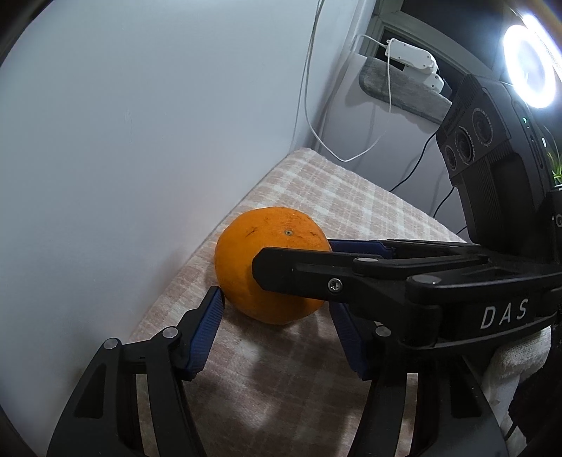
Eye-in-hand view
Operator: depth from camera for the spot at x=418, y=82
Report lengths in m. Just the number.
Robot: 0.278
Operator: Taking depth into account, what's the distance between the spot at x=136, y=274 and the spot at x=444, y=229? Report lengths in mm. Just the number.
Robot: 382
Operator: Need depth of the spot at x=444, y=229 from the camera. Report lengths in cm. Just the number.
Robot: 26.7
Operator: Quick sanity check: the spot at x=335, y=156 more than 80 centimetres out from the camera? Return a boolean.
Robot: false
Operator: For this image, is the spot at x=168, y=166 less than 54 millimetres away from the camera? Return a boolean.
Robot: false
